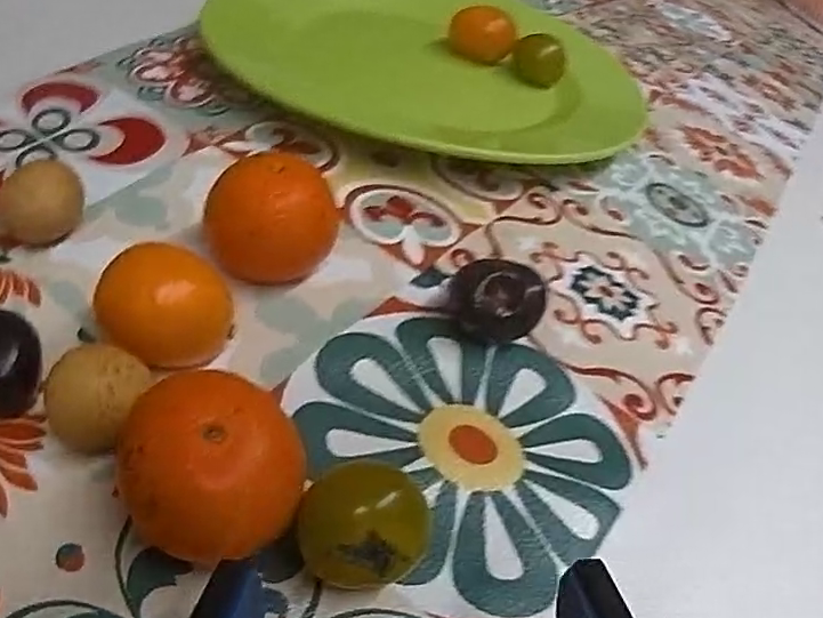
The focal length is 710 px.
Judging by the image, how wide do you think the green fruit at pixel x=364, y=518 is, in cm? 2.7
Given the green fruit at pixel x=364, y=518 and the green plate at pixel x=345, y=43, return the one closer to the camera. green fruit
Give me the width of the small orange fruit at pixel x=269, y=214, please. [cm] 3.9
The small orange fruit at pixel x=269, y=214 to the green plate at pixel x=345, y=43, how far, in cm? 18.0
